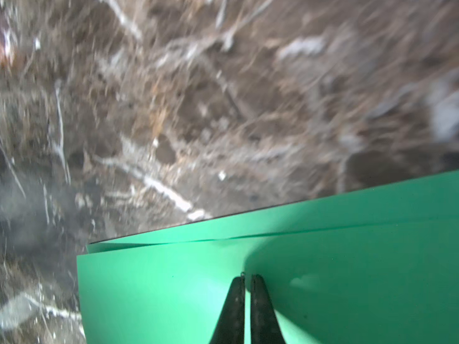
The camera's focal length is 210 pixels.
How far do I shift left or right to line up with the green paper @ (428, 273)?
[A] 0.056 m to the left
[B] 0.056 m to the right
B
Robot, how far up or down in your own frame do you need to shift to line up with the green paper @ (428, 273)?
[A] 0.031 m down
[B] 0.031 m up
B
